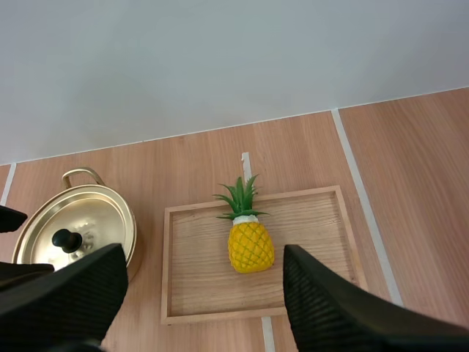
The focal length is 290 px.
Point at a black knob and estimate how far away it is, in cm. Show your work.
Position in the image: (67, 240)
Edge pixels: (63, 251), (70, 231)
Size in pixels = sqrt((70 - 63)^2 + (251 - 231)^2) = 21 px
True size ≈ 2.7 cm
Depth = focal length * true size / size in pixels = 290 * 2.7 / 21 = 37.3 cm
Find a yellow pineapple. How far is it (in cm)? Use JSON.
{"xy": [249, 238], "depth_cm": 34.7}
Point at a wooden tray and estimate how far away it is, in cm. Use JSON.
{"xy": [184, 292], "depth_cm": 38.6}
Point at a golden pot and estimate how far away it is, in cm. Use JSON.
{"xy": [78, 229], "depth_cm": 37.9}
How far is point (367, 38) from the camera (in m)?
0.359
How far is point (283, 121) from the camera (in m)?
0.495
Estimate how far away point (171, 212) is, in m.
0.428
